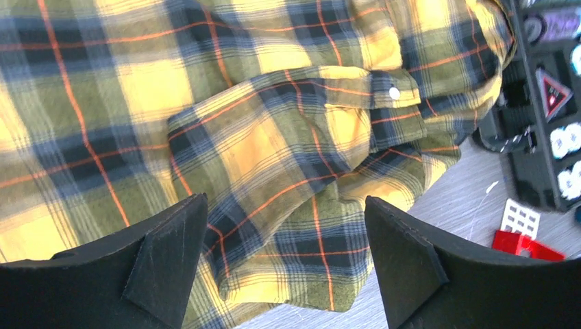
Which is the far one, point x=187, y=78 or point x=73, y=229? point x=187, y=78
Point x=177, y=83 — depth? 27.6 centimetres
From this vantage point, how far off is point x=223, y=178? 25.4 centimetres
